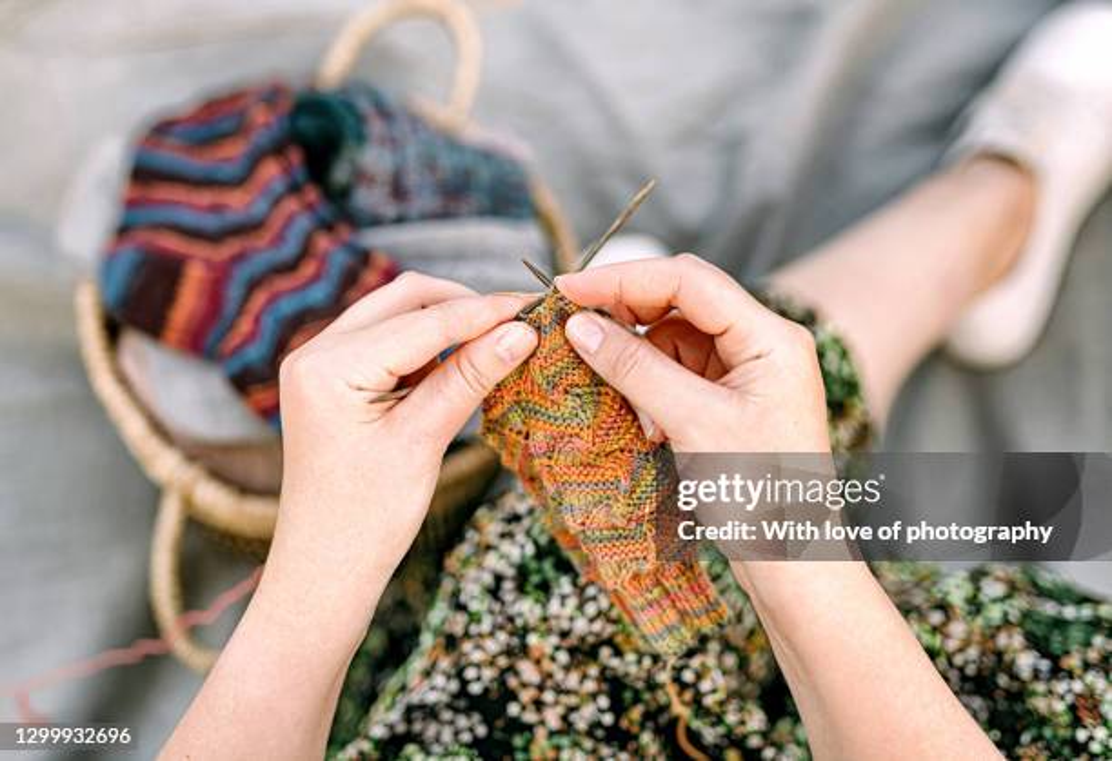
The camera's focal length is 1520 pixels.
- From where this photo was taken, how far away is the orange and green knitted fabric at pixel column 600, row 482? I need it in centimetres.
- 59.8 cm.
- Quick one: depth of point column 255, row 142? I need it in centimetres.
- 75.6 cm.
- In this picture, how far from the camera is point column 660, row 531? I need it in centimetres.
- 61.1 cm.
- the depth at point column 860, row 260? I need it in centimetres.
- 78.0 cm.
